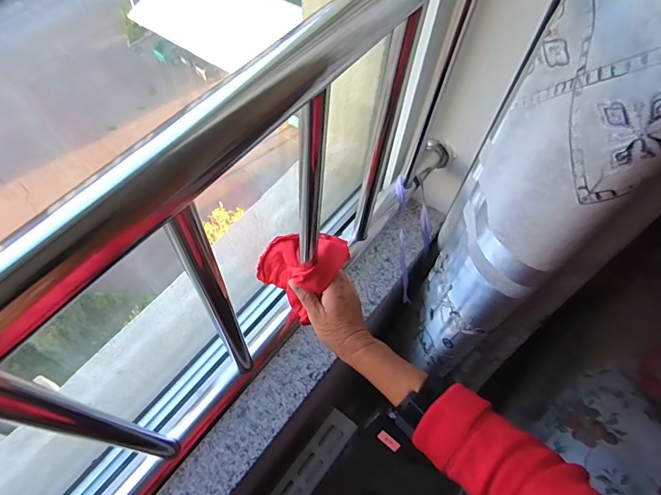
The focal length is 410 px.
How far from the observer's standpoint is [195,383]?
58.2 cm

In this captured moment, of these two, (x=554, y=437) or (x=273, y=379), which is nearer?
(x=273, y=379)

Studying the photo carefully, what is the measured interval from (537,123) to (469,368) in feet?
1.897

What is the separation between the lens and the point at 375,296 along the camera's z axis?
2.408 feet

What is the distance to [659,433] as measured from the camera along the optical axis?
0.898 meters

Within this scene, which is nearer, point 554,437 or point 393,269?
point 393,269

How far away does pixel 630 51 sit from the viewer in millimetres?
333

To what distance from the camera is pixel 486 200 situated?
55.4 cm

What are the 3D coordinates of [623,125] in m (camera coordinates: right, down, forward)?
(0.229, -0.095, 0.351)

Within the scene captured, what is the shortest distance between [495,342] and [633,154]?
0.488 m

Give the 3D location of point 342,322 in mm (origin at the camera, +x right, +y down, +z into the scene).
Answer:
(12, 88, 474)

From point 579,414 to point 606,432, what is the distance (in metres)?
0.055

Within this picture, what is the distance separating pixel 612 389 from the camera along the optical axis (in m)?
0.928

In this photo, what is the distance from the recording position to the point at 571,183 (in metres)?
0.407

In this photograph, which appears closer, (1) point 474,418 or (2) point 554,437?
(1) point 474,418

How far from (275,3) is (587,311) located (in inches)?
39.68

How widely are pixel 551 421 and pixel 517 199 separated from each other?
725mm

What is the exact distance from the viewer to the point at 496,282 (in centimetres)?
55.4

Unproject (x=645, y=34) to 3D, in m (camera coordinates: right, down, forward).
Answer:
(0.221, -0.149, 0.319)

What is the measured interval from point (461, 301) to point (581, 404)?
1.683 ft

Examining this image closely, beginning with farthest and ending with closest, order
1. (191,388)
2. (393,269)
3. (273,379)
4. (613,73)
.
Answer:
(393,269)
(273,379)
(191,388)
(613,73)

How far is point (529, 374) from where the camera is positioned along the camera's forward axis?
1.203 metres

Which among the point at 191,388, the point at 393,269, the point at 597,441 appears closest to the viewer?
the point at 191,388
